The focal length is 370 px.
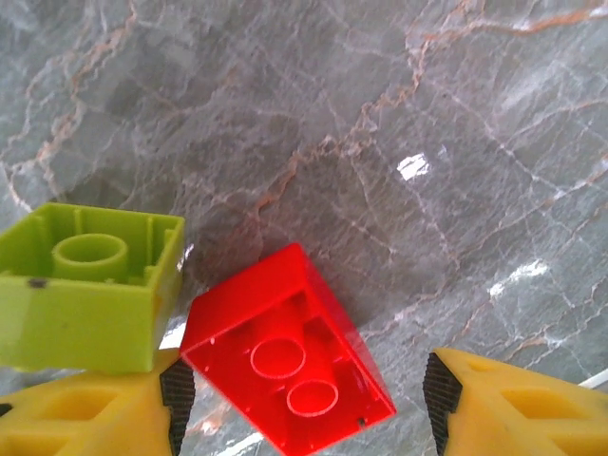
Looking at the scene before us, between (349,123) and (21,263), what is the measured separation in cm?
7.2

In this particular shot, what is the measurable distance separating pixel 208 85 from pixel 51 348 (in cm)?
5.8

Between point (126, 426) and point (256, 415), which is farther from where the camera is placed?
point (256, 415)

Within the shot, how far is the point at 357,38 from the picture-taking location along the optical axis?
0.257 ft

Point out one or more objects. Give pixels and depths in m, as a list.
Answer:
- upturned red brick (286, 351): 0.089 m
- lime brick (90, 290): 0.061 m

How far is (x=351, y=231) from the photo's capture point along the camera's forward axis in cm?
9.7

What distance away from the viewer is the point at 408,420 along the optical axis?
13.1cm

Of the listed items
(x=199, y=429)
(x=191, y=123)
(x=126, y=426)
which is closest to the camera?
(x=126, y=426)

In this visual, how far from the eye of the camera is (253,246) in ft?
0.314

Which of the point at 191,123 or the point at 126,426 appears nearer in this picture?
the point at 126,426

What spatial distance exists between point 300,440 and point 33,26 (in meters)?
0.111

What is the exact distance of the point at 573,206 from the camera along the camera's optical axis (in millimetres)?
102

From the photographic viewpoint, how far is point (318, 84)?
81 millimetres

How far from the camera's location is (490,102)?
87 mm

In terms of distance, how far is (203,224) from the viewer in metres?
0.092

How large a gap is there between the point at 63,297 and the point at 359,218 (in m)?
0.066

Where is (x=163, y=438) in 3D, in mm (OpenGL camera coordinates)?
(-30, -44, -76)

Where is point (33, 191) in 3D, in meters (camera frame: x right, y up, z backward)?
(-0.063, 0.008, -0.084)
